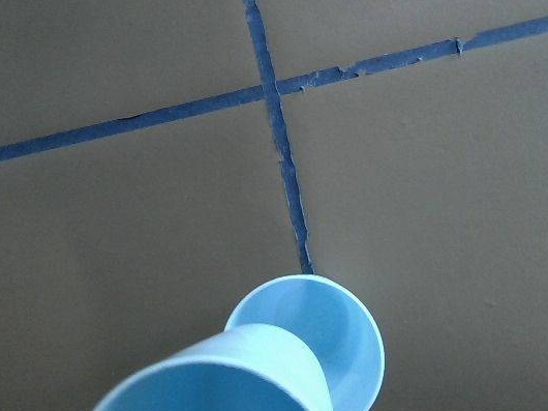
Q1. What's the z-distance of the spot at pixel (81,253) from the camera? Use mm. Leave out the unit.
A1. 328

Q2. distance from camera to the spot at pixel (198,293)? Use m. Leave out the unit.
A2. 0.318

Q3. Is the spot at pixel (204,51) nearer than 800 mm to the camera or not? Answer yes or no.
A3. yes

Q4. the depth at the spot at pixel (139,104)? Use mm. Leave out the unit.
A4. 325

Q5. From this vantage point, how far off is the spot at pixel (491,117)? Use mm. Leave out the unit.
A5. 298

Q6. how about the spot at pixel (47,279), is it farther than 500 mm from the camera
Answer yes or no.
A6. no

